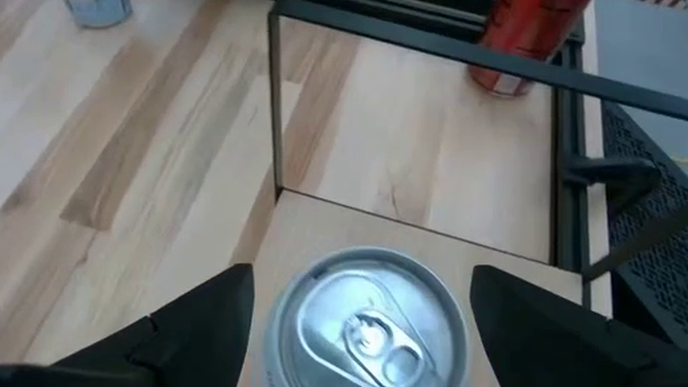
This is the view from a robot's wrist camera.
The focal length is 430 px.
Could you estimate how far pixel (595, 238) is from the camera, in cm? 32.2 cm.
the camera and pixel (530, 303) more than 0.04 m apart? Yes.
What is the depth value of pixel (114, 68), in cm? 38.1 cm.
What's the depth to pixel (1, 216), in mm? 298 mm.
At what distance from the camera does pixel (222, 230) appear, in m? 0.312 m.
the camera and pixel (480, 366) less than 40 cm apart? Yes.
